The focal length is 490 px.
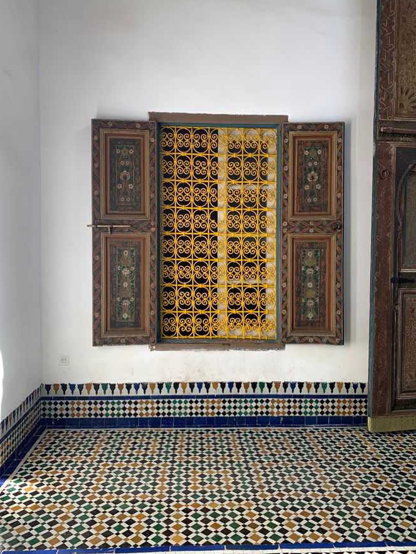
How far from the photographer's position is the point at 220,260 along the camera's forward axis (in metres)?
3.13

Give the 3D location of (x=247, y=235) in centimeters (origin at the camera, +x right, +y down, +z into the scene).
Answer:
(25, -27, 312)

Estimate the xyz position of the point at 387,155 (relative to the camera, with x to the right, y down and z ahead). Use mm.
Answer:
(1092, -738, 2952)

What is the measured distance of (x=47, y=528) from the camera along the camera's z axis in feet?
6.59

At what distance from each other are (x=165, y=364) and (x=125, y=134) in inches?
56.9

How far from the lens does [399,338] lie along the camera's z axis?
9.97ft

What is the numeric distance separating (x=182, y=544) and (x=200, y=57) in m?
2.64

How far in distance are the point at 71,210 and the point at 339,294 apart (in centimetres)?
176

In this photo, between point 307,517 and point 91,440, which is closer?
point 307,517

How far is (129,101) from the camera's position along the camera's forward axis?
3.02 metres

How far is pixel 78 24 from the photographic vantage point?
297 cm

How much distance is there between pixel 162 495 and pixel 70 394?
1.09 m

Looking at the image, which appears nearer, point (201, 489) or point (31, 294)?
point (201, 489)

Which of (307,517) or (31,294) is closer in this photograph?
(307,517)

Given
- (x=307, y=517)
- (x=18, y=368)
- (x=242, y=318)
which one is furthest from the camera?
(x=242, y=318)

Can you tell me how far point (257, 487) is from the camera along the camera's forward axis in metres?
2.33

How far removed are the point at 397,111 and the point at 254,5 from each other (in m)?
1.10

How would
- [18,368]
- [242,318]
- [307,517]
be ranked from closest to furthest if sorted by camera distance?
[307,517] < [18,368] < [242,318]

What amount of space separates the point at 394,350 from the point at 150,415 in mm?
1574

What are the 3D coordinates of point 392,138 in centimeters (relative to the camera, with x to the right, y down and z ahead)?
(113, -84, 296)

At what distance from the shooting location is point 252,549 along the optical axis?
6.11ft

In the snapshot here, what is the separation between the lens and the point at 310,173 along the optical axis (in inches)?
120

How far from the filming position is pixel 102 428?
10.1 ft
